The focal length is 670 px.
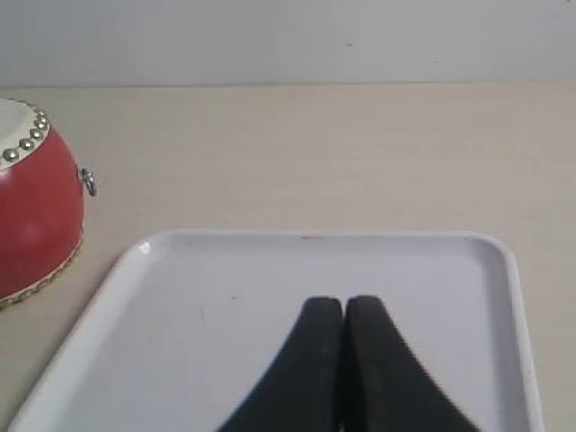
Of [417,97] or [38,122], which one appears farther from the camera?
[417,97]

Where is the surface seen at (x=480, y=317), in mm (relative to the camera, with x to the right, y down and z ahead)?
(111, 59, 389)

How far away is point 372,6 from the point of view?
2.061ft

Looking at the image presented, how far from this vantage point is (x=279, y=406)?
0.083 m

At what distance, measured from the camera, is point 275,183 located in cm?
53.8

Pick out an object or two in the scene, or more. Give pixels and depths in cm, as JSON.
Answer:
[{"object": "tray", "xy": [248, 324], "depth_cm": 40.9}]

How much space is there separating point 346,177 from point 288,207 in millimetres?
58

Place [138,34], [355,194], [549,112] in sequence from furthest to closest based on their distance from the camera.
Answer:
1. [138,34]
2. [549,112]
3. [355,194]

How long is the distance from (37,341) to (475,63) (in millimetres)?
459

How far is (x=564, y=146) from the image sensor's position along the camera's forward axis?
0.531m

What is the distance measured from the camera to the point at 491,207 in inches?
18.73

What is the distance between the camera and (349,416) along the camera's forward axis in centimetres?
10.1

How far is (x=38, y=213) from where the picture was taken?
431mm

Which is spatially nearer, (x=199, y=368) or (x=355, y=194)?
(x=199, y=368)

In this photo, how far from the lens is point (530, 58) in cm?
63.4

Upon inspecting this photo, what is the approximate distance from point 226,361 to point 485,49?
414 mm

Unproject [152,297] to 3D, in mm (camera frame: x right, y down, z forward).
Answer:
(-85, 51, 442)

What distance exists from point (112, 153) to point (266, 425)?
0.562 metres
